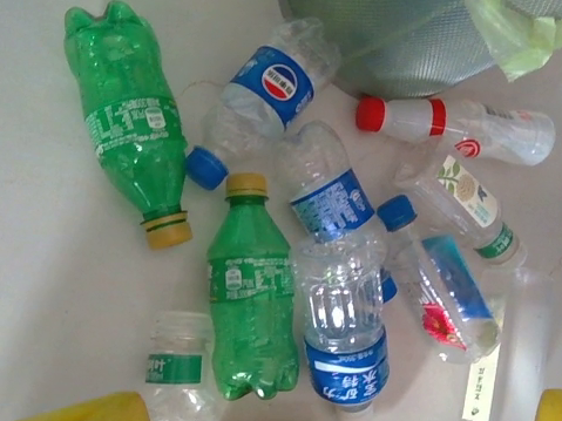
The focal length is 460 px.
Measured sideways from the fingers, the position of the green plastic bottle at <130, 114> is 0.130 m to the left.
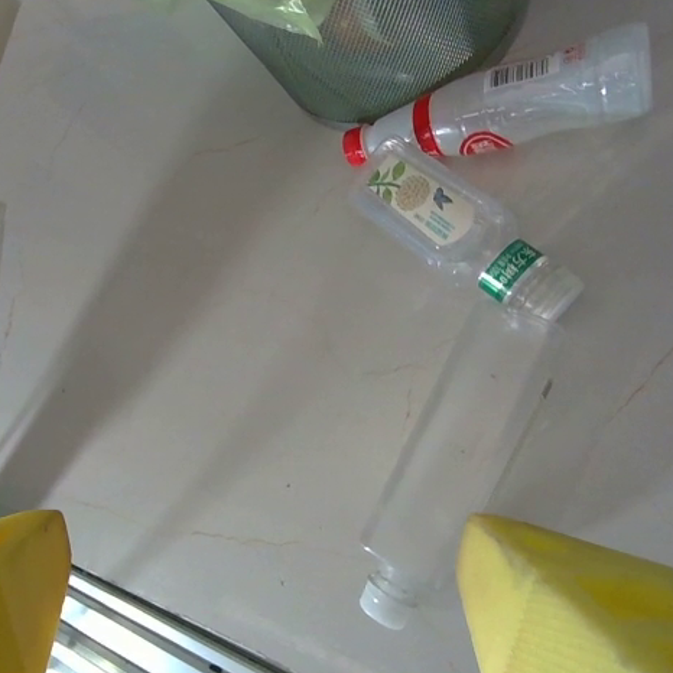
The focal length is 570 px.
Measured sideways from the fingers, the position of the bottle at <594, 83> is 0.203 m to the right.
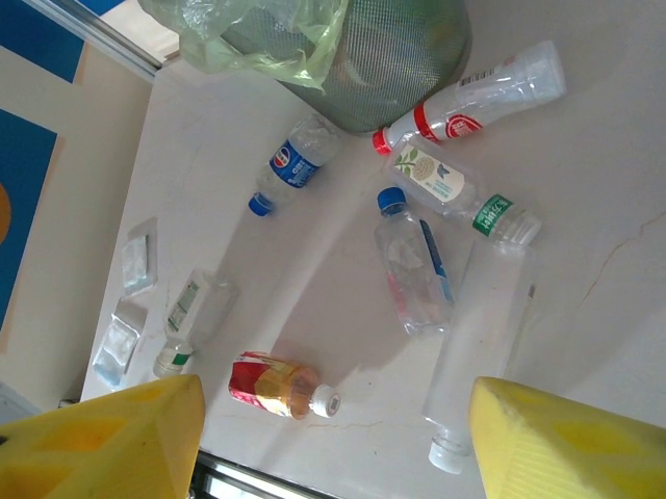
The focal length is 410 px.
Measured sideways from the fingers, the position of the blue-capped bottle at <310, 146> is 0.031 m to the left.
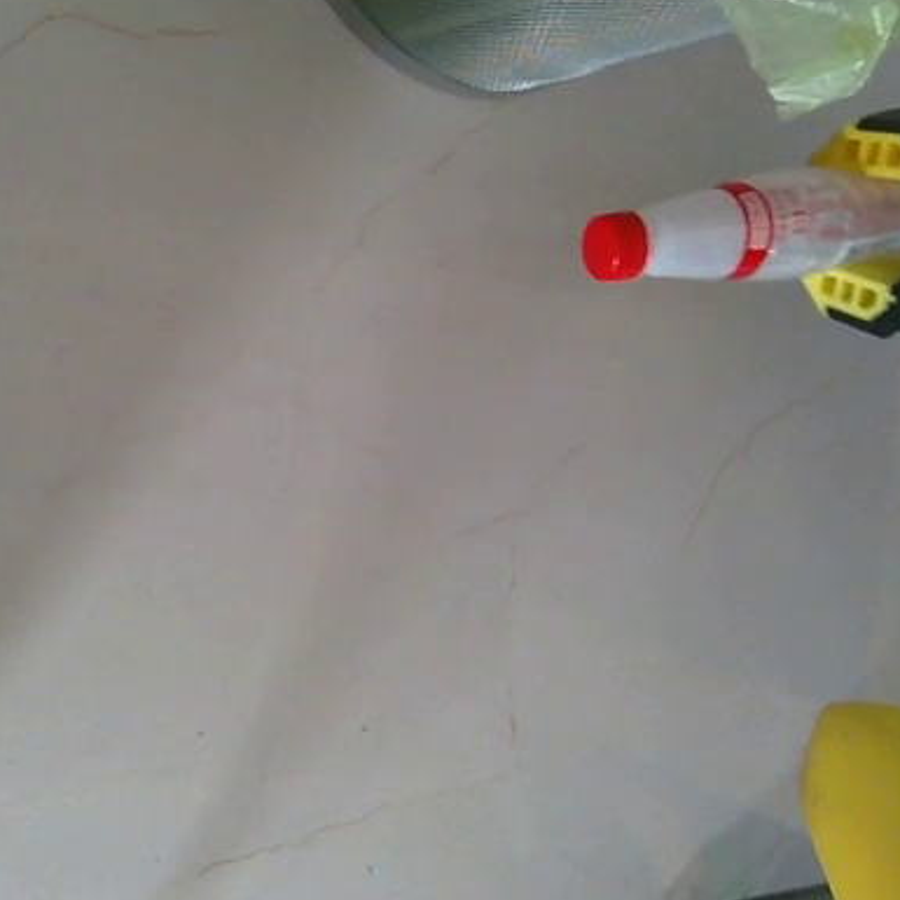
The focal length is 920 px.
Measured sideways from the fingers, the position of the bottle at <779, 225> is 0.194 m to the right.
